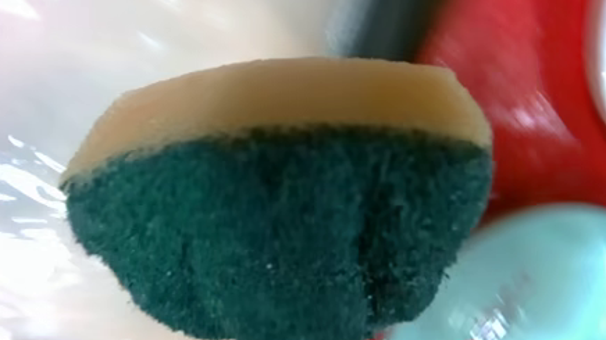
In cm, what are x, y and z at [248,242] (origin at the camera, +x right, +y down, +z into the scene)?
(-0.8, 1.0, 6.3)

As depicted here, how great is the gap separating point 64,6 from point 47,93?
3.4 centimetres

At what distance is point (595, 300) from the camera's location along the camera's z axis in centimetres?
28.6

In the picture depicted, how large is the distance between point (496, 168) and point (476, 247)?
0.156 ft

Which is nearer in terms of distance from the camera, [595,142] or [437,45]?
[437,45]

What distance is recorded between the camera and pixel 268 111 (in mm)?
61

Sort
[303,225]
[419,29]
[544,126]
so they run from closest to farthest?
[303,225]
[419,29]
[544,126]

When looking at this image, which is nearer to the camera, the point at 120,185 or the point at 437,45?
the point at 120,185

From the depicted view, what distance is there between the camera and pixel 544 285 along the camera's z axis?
0.890 feet

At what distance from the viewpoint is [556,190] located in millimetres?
247

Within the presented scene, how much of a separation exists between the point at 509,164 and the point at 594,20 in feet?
0.257

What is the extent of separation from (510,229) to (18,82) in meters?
0.246

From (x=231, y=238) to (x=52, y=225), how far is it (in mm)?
166

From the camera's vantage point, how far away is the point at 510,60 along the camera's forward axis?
0.212 m

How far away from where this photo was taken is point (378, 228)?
0.065 meters

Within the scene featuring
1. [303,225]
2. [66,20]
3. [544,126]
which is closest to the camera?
[303,225]

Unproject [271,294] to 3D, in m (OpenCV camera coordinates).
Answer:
(-0.005, 0.018, 0.065)

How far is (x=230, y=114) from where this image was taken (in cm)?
6.2

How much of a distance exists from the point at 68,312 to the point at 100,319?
0.57 inches

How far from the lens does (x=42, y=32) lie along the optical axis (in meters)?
0.169

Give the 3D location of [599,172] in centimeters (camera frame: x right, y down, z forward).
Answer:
(16.8, 0.2, 24.9)

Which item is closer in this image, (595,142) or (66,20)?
(66,20)

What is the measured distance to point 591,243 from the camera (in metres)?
0.266
